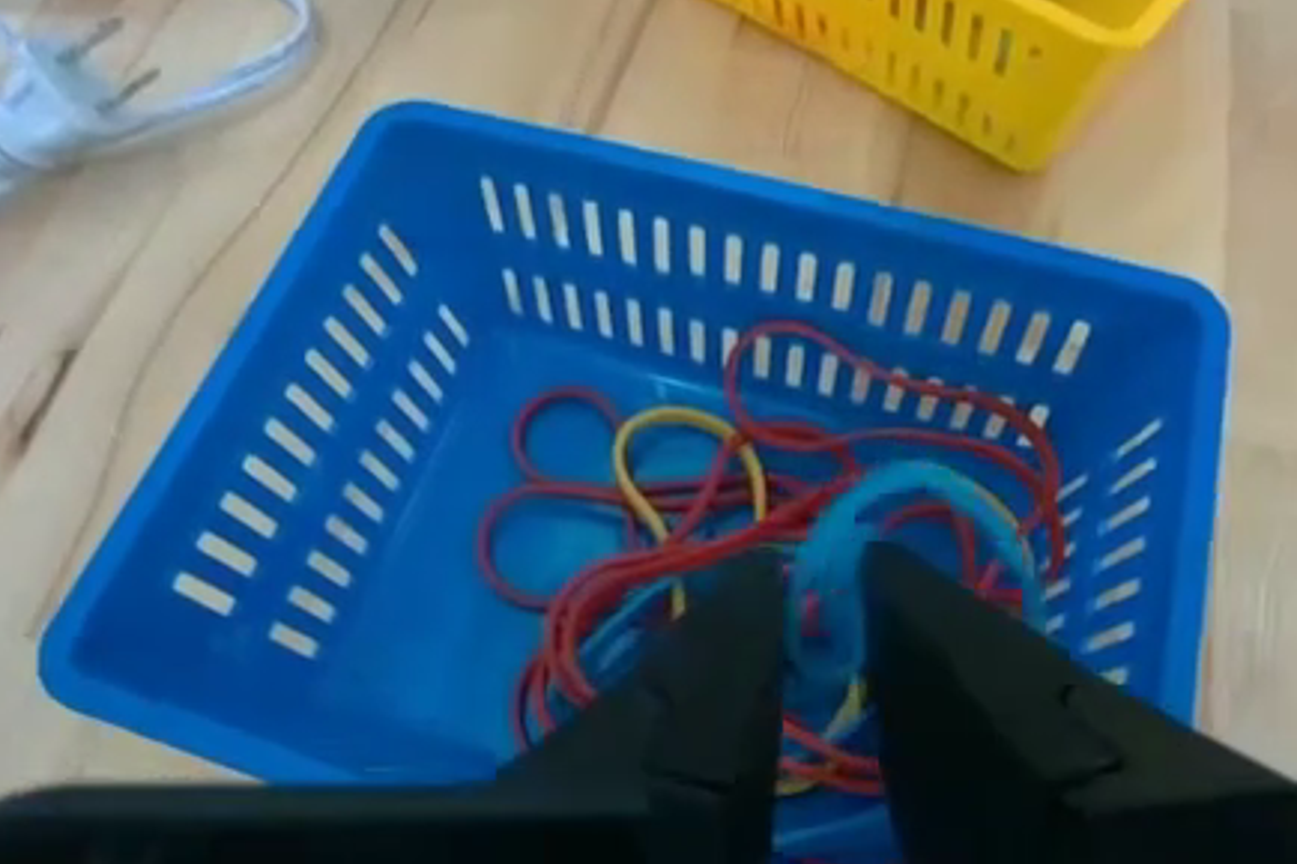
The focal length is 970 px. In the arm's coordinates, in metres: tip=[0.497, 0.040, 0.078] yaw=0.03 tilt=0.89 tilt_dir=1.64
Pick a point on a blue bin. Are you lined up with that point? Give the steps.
Blue bin: at (171, 665)
Where the gripper would land, going straight down: (818, 727)
Offset right in the image ≈ -0.099 m
Offset up in the image ≈ 0.003 m
Image right, in the arm's axes = (cos(yaw), sin(yaw)) = (cos(0.03), sin(0.03)) = (1.000, 0.030)
Image up, in the arm's axes = (-sin(yaw), cos(yaw)) = (-0.030, 1.000)
Move = offset right × image right + offset up × image up = -0.099 × (1.000, 0.030) + 0.003 × (-0.030, 1.000) = (-0.099, 0.000) m
Goal = tip + move = (0.497, 0.040) + (-0.099, 0.000) = (0.398, 0.040) m
Distance to move = √((-0.099)² + 0.000²) = 0.099 m
Lined up (within 0.02 m)? 0.099 ≥ 0.02, so no
